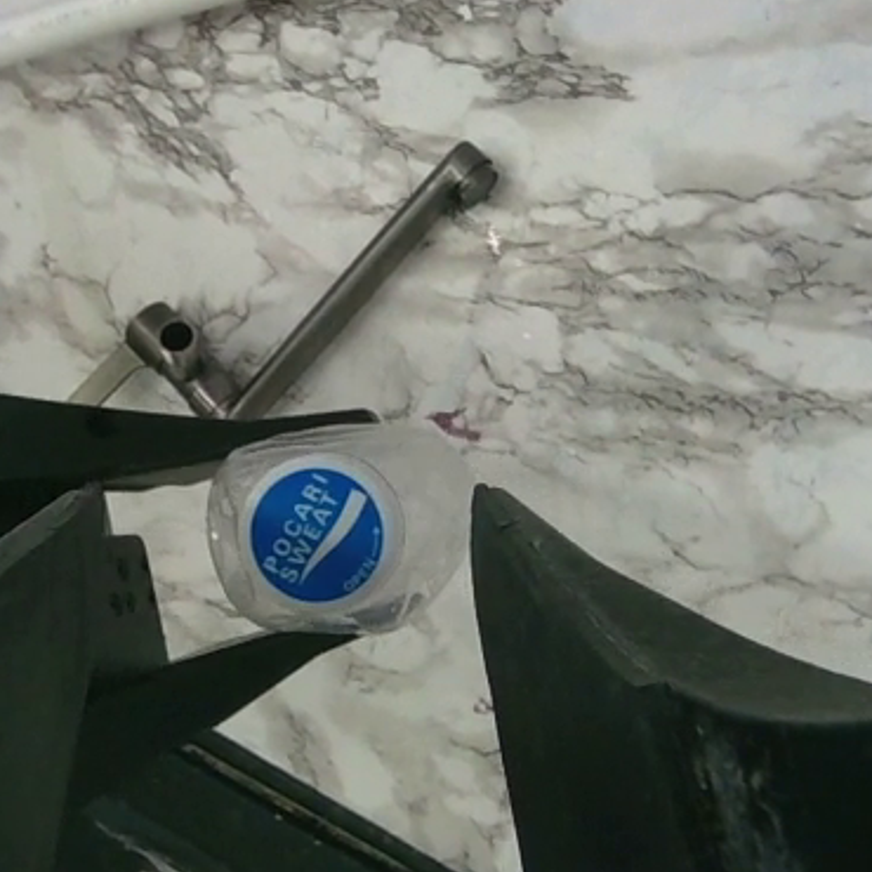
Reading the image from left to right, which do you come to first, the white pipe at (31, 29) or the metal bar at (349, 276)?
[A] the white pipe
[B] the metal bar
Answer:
[A] the white pipe
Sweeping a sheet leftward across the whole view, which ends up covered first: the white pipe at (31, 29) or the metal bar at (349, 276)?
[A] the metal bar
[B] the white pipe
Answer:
[A] the metal bar
